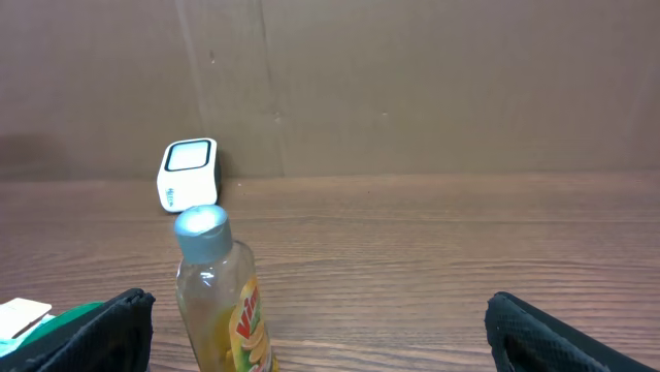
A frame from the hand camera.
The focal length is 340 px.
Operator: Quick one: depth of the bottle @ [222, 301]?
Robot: ~204 millimeters
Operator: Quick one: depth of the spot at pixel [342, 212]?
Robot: ~515 millimeters
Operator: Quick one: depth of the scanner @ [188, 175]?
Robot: ~532 millimeters
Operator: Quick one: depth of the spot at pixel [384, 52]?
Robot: ~534 millimeters
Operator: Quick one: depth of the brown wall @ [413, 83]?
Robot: ~549 millimeters
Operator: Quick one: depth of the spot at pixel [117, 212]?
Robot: ~572 millimeters
